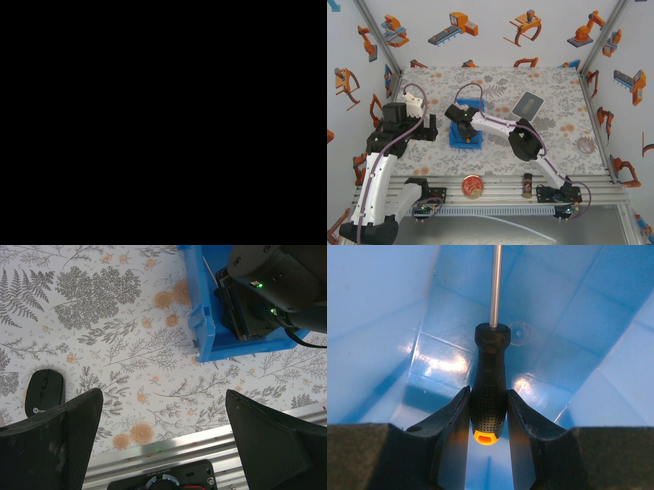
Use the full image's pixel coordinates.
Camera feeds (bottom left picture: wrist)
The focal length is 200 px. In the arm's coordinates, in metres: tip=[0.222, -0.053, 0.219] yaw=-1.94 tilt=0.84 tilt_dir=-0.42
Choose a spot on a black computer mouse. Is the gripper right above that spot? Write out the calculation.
Black computer mouse: at (45, 392)
Where the gripper would land: (157, 375)
Error right in the picture ≈ -0.187 m
Error up in the picture ≈ -0.026 m
Picture right, in the arm's axes = (cos(yaw), sin(yaw)) = (cos(-1.94), sin(-1.94)) = (-0.361, -0.933)
Picture up, in the arm's axes = (-sin(yaw), cos(yaw)) = (0.933, -0.361)
Move = error right × picture right + error up × picture up = -0.187 × (-0.361, -0.933) + (-0.026) × (0.933, -0.361) = (0.043, 0.184) m
New position = tip + move = (0.222, -0.053) + (0.043, 0.184) = (0.265, 0.131) m
Length of the move = √(0.043² + 0.184²) = 0.189 m
Lined up (within 0.02 m)? 0.189 ≥ 0.02, so no
